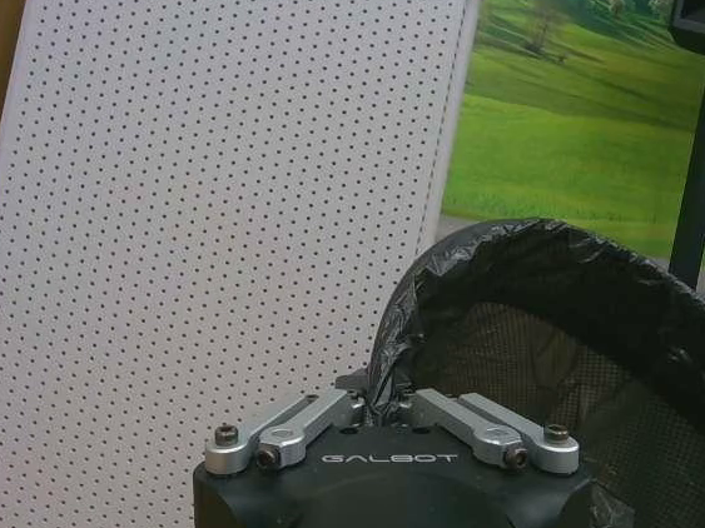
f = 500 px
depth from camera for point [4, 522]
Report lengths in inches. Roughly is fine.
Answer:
23 in
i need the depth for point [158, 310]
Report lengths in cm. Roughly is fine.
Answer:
60 cm
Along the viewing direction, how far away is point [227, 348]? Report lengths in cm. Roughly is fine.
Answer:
60 cm
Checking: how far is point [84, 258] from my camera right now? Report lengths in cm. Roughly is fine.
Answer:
59 cm
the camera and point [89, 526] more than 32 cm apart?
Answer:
Yes
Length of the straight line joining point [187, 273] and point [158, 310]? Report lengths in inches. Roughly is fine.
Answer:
2 in
